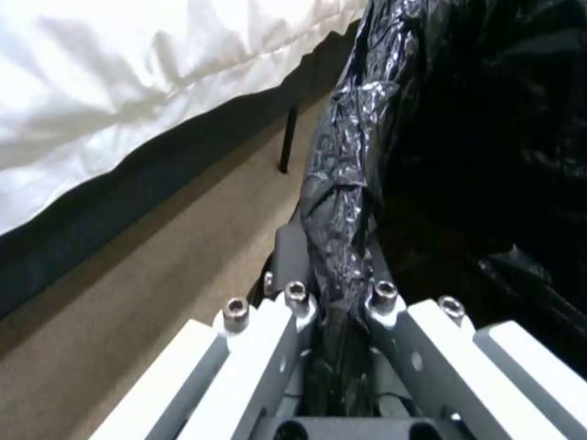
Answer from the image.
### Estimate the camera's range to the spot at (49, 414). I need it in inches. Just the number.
17.0

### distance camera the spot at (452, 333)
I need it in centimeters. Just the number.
7.5

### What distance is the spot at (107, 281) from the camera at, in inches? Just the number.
22.4

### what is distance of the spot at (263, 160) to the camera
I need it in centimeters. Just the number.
91.6

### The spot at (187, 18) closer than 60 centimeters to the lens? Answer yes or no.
Yes.

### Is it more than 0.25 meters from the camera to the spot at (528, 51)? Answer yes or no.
No.

